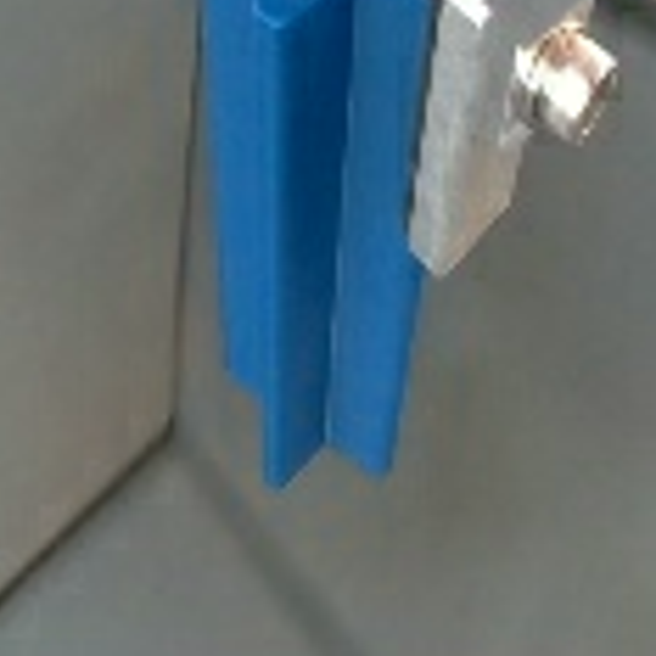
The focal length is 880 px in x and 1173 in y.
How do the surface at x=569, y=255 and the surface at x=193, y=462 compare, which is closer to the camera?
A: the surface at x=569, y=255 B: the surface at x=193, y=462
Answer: A
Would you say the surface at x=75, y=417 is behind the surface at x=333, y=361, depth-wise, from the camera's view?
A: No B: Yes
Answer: B
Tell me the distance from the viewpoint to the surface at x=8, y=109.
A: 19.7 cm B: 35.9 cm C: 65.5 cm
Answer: B
